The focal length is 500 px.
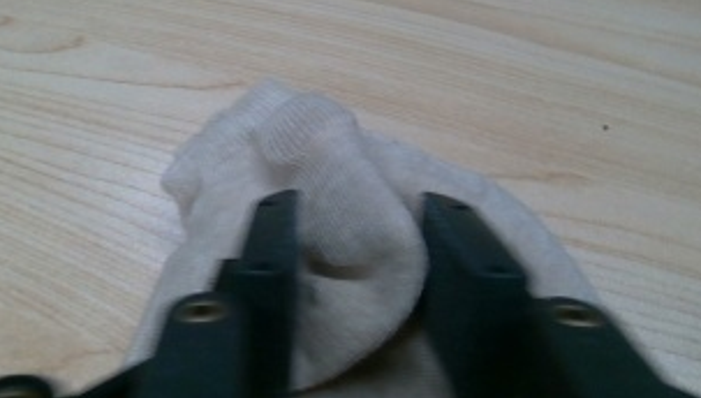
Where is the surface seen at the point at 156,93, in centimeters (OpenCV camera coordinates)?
(-6.7, -3.6, 17.0)

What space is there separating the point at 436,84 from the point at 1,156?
0.145 meters

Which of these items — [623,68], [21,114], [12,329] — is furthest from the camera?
[623,68]

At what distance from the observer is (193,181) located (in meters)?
0.138

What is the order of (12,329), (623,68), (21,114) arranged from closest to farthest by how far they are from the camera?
(12,329) → (21,114) → (623,68)

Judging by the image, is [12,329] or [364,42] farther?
[364,42]

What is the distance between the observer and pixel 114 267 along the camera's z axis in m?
0.136

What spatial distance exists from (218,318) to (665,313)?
0.407ft

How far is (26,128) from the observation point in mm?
160

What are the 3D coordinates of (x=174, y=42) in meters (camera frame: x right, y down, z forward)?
(-0.065, -0.058, 0.183)

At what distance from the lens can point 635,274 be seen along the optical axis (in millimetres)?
143

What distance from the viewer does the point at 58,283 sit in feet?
0.436

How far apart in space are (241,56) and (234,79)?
0.46 inches

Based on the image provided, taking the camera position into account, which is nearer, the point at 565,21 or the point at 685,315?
the point at 685,315

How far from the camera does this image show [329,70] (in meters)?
0.179

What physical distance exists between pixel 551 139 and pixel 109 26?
0.163 m

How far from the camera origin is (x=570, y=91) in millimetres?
178

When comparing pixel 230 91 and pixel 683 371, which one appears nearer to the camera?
pixel 683 371

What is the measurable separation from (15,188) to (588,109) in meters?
0.187

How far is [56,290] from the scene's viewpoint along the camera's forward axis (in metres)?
0.132

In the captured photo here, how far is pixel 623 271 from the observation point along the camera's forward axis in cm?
14.3

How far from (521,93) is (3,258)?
0.560 ft

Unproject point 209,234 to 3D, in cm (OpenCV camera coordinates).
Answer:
(-3.4, 0.9, 12.0)
